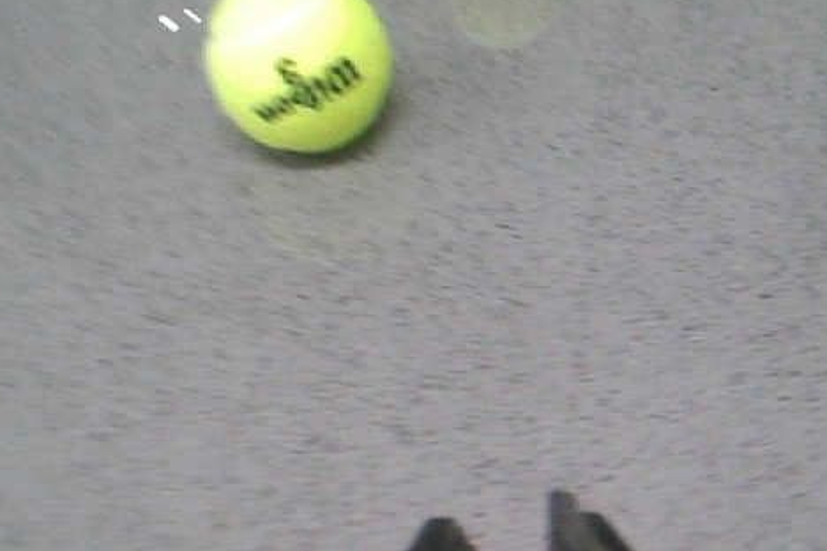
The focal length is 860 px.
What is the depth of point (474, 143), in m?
0.350
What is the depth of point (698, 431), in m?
0.270
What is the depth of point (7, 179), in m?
0.340
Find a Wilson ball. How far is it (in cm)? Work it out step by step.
Position in the image: (294, 59)
Edge pixels: (205, 71), (391, 71)
Size in pixels = 391 - 205 = 186 px
Physical size ≈ 6.6 cm
Depth = focal length * physical size / size in pixels = 860 * 6.6 / 186 = 30.5 cm
